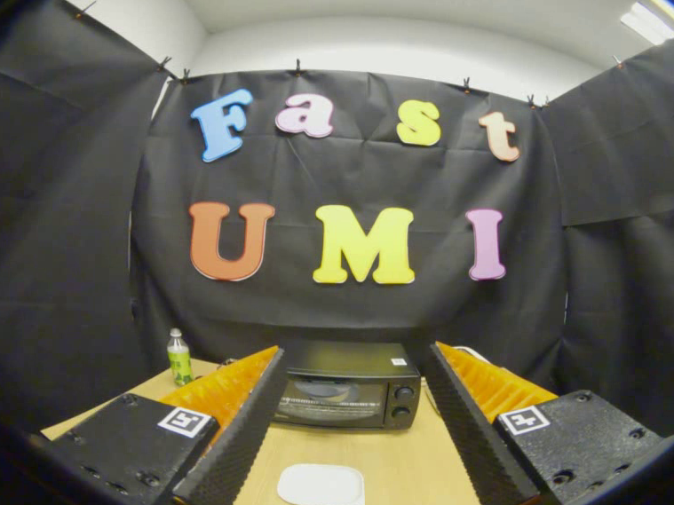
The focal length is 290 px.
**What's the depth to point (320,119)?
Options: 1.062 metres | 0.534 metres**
1.062 metres

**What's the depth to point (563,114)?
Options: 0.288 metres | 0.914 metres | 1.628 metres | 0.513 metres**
0.914 metres

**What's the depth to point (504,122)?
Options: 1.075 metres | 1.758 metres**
1.075 metres

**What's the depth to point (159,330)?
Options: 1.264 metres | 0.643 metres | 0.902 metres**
0.902 metres

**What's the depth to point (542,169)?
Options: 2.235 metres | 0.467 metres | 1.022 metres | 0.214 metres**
1.022 metres

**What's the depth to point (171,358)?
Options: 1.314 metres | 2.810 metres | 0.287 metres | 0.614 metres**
0.614 metres

